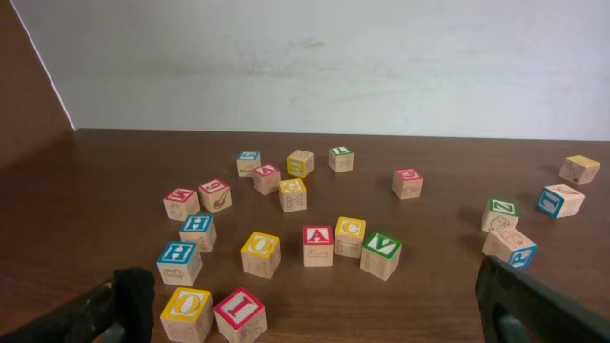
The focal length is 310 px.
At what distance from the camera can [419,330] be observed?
262mm

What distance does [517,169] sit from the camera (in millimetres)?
496

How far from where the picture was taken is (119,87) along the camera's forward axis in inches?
24.34

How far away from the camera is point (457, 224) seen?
0.381 m

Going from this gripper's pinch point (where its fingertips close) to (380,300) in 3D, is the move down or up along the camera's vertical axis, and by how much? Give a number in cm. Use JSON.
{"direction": "down", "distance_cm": 8.7}

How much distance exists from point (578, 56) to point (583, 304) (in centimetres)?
44.3

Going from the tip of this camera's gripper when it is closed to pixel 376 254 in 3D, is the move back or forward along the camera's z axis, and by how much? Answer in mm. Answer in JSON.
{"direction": "forward", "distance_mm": 205}

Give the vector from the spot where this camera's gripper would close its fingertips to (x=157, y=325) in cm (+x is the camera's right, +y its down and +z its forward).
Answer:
(-12.8, 10.0, 17.3)

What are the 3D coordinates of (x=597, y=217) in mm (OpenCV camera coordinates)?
(370, 58, 388)

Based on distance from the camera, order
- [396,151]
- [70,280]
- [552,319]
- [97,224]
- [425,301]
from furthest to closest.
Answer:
1. [396,151]
2. [97,224]
3. [70,280]
4. [425,301]
5. [552,319]

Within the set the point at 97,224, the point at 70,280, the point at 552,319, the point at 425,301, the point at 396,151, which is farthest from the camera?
the point at 396,151

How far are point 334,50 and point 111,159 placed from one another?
0.436 metres

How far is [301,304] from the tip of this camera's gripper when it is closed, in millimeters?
210

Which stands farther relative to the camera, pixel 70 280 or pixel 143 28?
pixel 143 28

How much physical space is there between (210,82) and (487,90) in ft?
1.691

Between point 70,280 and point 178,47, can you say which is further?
point 178,47

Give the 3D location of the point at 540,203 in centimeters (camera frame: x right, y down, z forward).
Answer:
(30.8, 4.1, 40.1)

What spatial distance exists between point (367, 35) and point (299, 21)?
11.8 cm

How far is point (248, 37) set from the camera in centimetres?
54.7

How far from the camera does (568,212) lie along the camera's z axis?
386 mm

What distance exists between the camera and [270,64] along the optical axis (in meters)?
0.567

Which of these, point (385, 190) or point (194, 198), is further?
point (385, 190)

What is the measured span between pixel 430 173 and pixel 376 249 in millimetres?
234

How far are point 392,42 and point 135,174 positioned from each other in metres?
0.480

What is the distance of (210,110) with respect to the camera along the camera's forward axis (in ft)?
2.047

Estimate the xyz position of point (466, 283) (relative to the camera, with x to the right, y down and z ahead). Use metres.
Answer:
(0.159, 0.110, 0.304)

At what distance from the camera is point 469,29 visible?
0.510m
